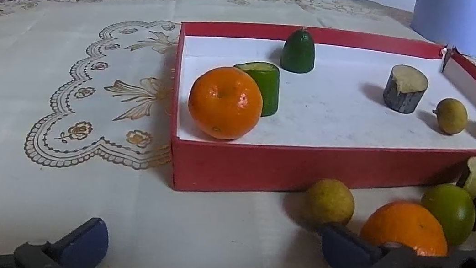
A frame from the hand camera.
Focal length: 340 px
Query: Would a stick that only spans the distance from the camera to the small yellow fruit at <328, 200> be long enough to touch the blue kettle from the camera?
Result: no
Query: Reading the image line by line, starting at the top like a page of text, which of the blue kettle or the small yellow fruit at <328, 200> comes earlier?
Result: the blue kettle
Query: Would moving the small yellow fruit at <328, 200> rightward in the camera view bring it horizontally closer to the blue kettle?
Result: yes
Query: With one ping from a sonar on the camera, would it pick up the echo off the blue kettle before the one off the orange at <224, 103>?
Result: no
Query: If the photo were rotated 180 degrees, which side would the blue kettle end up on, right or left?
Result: left
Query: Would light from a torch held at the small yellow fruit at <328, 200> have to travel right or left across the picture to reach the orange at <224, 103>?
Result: left
